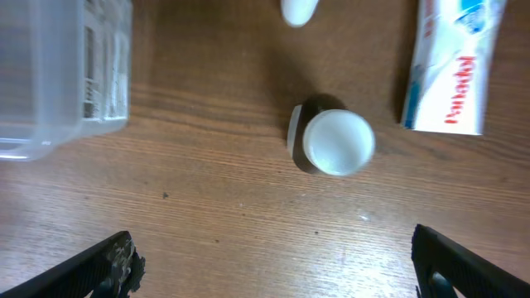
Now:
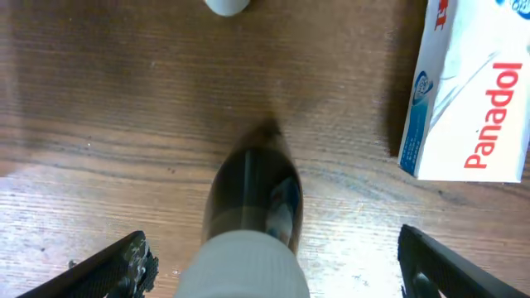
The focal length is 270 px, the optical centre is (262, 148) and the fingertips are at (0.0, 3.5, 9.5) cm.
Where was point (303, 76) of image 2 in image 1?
[341, 67]
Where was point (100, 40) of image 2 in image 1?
[211, 38]
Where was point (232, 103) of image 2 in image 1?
[293, 82]
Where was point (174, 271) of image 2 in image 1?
[239, 203]
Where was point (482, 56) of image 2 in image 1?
[450, 53]
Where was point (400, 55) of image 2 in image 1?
[403, 55]
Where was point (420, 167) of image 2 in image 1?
[416, 122]
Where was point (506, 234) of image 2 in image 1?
[477, 183]
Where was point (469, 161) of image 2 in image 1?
[447, 118]
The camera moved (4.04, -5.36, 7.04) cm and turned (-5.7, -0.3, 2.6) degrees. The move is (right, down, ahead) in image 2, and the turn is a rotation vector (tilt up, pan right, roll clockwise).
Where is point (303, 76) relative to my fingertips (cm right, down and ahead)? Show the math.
In image 1: (341, 67)
Lens distortion: small
With the camera's turn undone = (341, 67) rotated by (5.7, 0.3, -2.6) degrees = (341, 33)
Disparity in y = 33 − 76 = -43 px
Pixels from centre = 33 − 148 = -115 px
Depth = (focal length × move down − pixels from centre × move ahead) / disparity = (270 × (-5.36) − (-115) × 7.04) / (-43) = (-1447.2 − (-809.6)) / (-43) = -637.6 / (-43) = 14.8 cm
Right of the camera = (x − centre x) × depth / focal length = (303 − 262) × 14.8 / 270 = 2.2 cm
Down from the camera = (y − centre y) × depth / focal length = (76 − 148) × 14.8 / 270 = -3.9 cm
Offset = (right, down, depth) − fingertips = (2.2, -3.9, 14.8) − (0.0, 3.5, 9.5) = (2.2, -7.4, 5.3) cm
Between the fingers? no
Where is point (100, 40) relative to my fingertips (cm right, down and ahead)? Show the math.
In image 1: (211, 38)
Lens distortion: small
With the camera's turn undone = (211, 38) rotated by (5.7, 0.3, -2.6) degrees = (204, 8)
Disparity in x = 204 − 100 = 104 px
Pixels from centre = 204 − 262 = -58 px
Depth = (focal length × move right − pixels from centre × move ahead) / disparity = (270 × 4.04 − (-58) × 7.04) / 104 = (1090.8 − (-408.32)) / 104 = 1499.12 / 104 = 14.4 cm
Right of the camera ≈ -8.8 cm
Down from the camera ≈ -5.8 cm
Offset = (right, down, depth) − fingertips = (-8.8, -5.8, 14.4) − (0.0, 3.5, 9.5) = (-8.8, -9.3, 4.9) cm
Between the fingers? no
